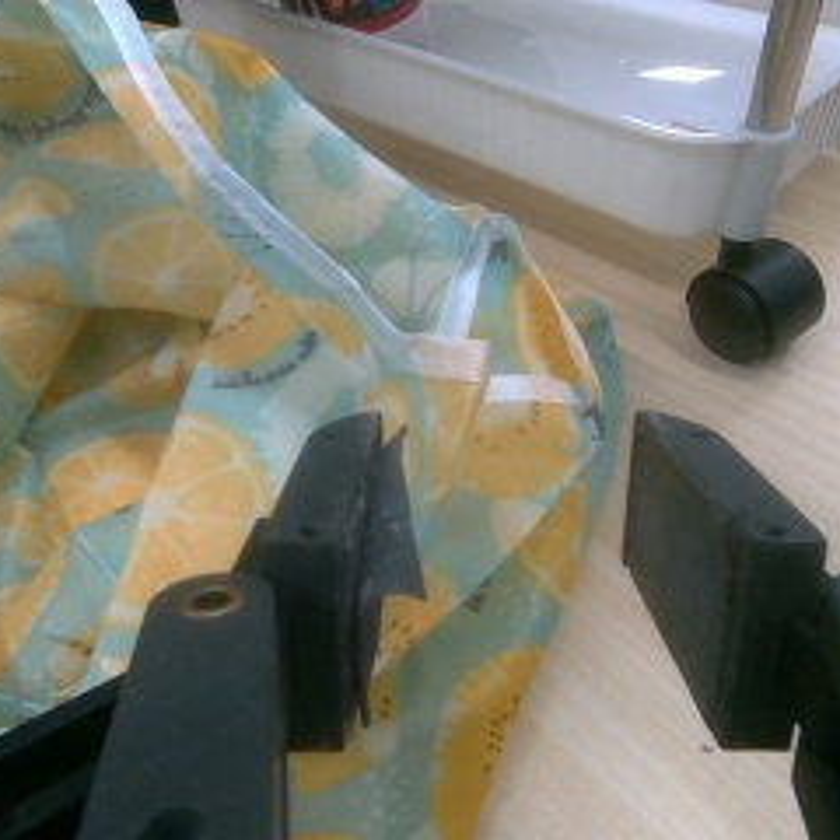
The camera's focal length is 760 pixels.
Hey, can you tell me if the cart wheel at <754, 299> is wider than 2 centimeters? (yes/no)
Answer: yes
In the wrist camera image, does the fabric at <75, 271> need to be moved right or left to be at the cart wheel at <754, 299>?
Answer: right
